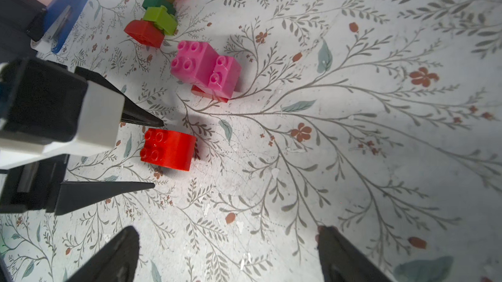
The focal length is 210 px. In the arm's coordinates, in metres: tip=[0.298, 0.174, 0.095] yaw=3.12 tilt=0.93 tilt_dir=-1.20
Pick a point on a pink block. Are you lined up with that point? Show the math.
Pink block: at (205, 69)
Going straight down, the gripper lands at: (280, 226)
Gap right in the picture ≈ -0.044 m
Gap up in the picture ≈ 0.117 m
Picture right, in the arm's axes = (cos(yaw), sin(yaw)) = (cos(3.12), sin(3.12)) = (-1.000, 0.022)
Picture up, in the arm's axes = (-sin(yaw), cos(yaw)) = (-0.022, -1.000)
Move = gap right × picture right + gap up × picture up = -0.044 × (-1.000, 0.022) + 0.117 × (-0.022, -1.000) = (0.041, -0.118) m
Target = tip + move = (0.298, 0.174) + (0.041, -0.118) = (0.339, 0.056) m
Distance to move = √(0.041² + (-0.118)²) = 0.125 m
Lined up (within 0.02 m)? 0.125 ≥ 0.02, so no
